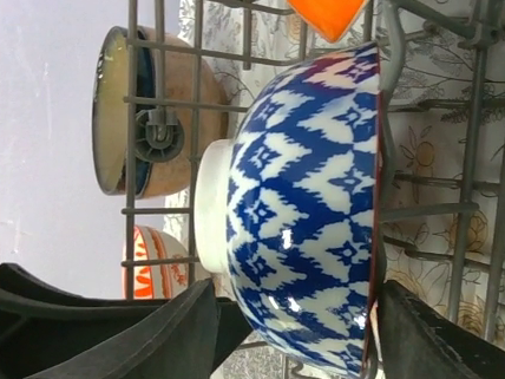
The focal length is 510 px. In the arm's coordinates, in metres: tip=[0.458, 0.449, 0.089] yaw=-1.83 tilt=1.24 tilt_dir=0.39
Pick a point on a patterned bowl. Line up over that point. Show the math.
Patterned bowl: at (284, 203)
Going straight down, the gripper lands at: (477, 275)
Error right in the picture ~ 0.012 m, after correcting for the viewing angle (in raw pixels, the point is left of the landing spot)
Error up in the picture ~ 0.025 m
Picture right, in the arm's axes = (cos(yaw), sin(yaw)) = (cos(-1.83), sin(-1.83)) = (-0.256, -0.967)
Picture up, in the arm's axes = (-sin(yaw), cos(yaw)) = (0.967, -0.256)
Move = error right * picture right + error up * picture up = 0.012 * (-0.256, -0.967) + 0.025 * (0.967, -0.256) = (0.021, -0.018) m
Target = tip + move = (0.458, 0.449) + (0.021, -0.018) = (0.479, 0.431) m
Distance to move = sqrt(0.021**2 + (-0.018)**2) = 0.028 m
Already lined up (within 0.02 m)? 0.028 >= 0.02, so no
